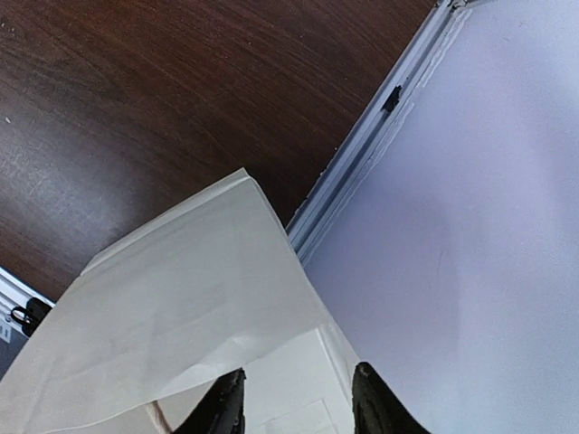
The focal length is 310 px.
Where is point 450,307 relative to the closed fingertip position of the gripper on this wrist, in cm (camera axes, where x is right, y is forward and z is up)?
(11.4, 10.8, -1.4)

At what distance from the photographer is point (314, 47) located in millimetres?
315

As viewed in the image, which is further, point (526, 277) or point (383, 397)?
point (526, 277)

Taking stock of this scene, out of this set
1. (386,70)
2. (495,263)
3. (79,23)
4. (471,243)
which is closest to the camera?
(495,263)

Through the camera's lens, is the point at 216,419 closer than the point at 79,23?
Yes

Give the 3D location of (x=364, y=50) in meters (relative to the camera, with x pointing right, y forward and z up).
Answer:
(0.085, 0.330, 0.200)

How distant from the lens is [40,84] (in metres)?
0.242

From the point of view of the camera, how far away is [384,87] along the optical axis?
1.151 feet

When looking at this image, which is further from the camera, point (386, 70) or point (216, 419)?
point (386, 70)

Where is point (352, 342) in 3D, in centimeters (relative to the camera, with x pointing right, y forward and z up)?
(5.5, 26.8, -11.9)

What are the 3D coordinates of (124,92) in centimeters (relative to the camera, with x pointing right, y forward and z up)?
(-18.1, 27.6, 13.1)

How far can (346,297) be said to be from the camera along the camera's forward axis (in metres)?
0.306

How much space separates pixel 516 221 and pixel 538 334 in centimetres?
8.7

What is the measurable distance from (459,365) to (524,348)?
4.7 centimetres

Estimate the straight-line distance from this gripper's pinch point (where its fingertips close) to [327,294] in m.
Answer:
0.246

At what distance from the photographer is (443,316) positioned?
20.1 cm

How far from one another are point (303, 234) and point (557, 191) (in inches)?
11.42

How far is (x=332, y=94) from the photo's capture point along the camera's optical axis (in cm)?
33.7

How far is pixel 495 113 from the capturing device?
9.75 inches

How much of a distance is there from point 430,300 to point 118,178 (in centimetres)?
32.8

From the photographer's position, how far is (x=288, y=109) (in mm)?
329

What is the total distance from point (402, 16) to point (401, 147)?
7.12 inches

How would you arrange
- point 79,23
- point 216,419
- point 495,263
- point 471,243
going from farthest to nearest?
point 79,23
point 471,243
point 495,263
point 216,419

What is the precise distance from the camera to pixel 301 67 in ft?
1.045

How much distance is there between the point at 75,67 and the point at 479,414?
18.38 inches

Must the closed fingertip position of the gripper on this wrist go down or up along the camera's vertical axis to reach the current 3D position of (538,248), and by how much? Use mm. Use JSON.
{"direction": "up", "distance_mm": 32}

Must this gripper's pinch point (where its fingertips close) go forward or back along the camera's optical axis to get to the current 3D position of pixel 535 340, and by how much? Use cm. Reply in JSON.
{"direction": "forward", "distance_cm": 4.1}
